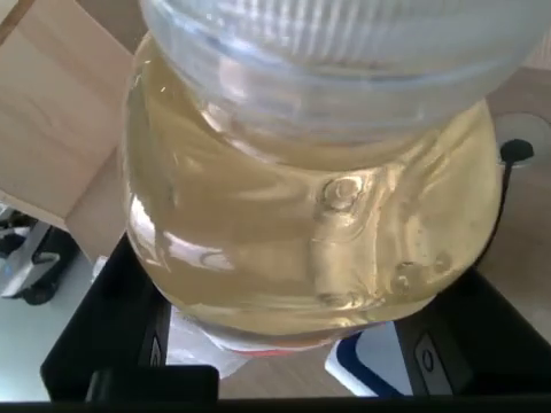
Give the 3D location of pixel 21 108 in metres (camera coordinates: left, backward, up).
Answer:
(0.404, -0.556, 0.157)

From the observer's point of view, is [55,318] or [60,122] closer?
[60,122]

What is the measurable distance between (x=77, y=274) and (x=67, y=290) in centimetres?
9.0

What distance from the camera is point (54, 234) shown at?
170.0cm

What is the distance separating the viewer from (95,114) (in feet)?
2.091

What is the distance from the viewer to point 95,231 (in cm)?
61.6

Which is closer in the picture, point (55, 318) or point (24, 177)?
point (24, 177)

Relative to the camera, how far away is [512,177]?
0.367m

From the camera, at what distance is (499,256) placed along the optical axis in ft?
1.114

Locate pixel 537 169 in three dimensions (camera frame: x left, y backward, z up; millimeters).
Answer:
(-236, -361, 34)

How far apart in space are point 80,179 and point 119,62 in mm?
224

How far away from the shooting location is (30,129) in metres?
0.576

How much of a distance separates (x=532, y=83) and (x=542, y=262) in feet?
0.628

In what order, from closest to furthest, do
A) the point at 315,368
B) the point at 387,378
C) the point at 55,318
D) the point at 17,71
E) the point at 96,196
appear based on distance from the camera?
1. the point at 387,378
2. the point at 315,368
3. the point at 17,71
4. the point at 96,196
5. the point at 55,318

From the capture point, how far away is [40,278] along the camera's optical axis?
1.707m

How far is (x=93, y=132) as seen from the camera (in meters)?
0.649

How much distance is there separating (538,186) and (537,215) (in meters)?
0.029
